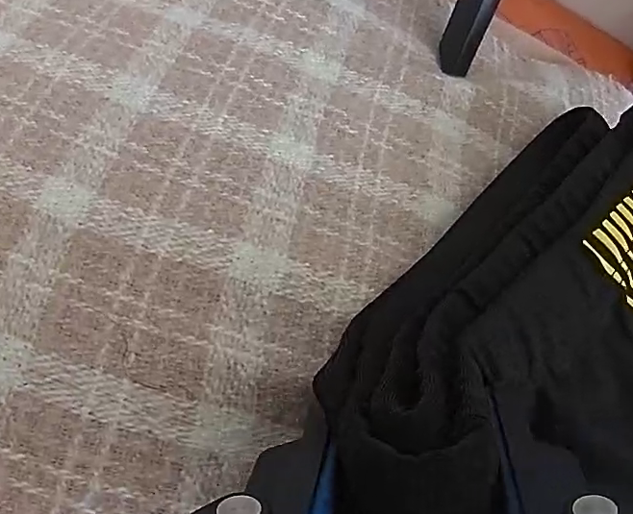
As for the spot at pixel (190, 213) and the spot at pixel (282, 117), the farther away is the spot at pixel (282, 117).
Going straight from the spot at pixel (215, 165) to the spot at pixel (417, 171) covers 2.5 inches.
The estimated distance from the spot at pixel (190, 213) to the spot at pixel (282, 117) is 1.8 inches.
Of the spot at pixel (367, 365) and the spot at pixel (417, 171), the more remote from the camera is the spot at pixel (417, 171).
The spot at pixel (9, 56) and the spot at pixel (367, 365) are 5.2 inches apart.
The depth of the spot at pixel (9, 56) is 5.9 inches.
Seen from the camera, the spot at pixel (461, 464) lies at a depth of 3.7 inches.
